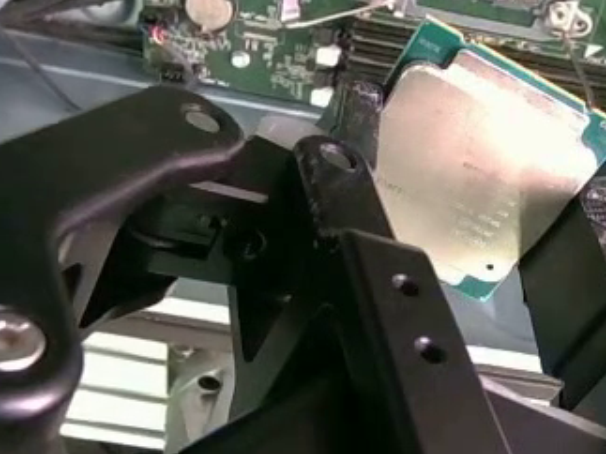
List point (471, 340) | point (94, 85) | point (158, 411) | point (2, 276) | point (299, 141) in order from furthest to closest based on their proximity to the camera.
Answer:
point (158, 411) > point (94, 85) > point (471, 340) > point (299, 141) > point (2, 276)

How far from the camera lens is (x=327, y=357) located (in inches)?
3.52

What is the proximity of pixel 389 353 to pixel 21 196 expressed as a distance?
0.042m

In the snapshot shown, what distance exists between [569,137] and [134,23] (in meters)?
0.272

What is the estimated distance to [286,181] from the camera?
0.375 ft

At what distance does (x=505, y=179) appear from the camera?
0.141 m

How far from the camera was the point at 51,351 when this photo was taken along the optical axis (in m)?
0.069

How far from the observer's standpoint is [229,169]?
11.0 cm

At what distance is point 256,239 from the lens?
11.5 cm

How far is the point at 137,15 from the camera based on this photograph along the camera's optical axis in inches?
13.12

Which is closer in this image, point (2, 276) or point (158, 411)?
point (2, 276)

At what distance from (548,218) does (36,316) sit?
10.4 cm

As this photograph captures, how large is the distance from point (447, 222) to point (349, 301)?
2.67 inches

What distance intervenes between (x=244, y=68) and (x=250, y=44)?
0.042 ft

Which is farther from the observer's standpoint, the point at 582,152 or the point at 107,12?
the point at 107,12

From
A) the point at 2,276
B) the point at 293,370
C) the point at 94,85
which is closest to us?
the point at 2,276

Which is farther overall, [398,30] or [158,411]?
[158,411]

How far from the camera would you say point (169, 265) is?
11.3cm

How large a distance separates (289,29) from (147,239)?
24.2cm

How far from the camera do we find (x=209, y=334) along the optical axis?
0.240 metres

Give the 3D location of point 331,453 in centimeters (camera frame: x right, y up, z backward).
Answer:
(0.3, -2.2, -7.3)

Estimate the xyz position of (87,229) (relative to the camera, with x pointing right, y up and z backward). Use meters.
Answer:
(-0.024, 0.000, -0.087)

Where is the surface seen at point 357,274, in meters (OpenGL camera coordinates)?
(0.007, -0.006, -0.087)
